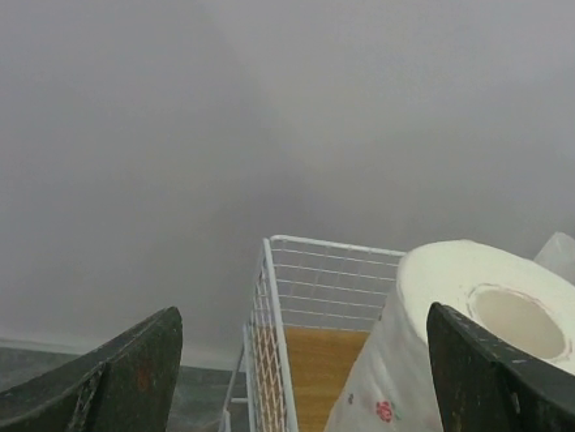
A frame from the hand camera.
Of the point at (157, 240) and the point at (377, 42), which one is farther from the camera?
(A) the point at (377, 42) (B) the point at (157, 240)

(B)

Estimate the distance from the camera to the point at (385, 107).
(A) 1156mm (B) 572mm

(B)

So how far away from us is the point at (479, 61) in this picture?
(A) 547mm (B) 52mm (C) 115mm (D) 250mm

(A)

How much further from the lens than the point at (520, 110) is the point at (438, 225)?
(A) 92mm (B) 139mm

(A)

